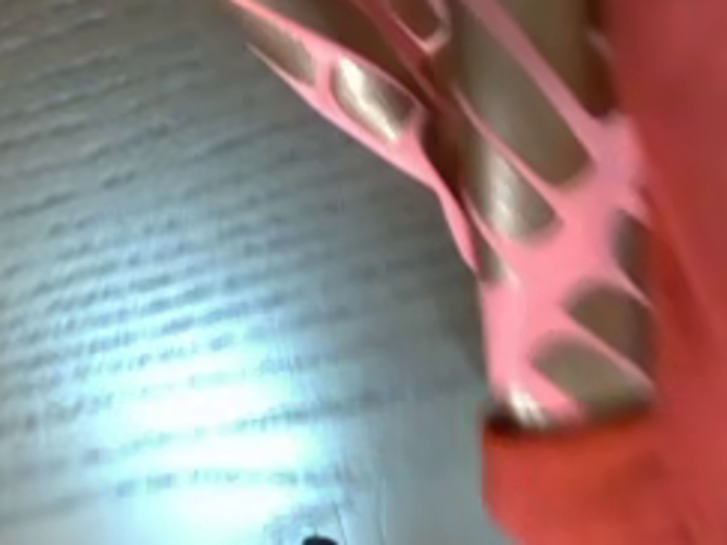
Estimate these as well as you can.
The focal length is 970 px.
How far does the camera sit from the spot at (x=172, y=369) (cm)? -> 18.5 centimeters.
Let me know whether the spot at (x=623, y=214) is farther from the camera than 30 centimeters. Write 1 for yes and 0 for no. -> 0
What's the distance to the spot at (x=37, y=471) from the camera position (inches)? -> 7.5 inches.
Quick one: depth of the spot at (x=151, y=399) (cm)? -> 18.7 centimeters.
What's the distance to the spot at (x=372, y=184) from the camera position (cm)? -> 17.4 centimeters.
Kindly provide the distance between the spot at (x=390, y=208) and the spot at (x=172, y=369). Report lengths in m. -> 0.052 meters.
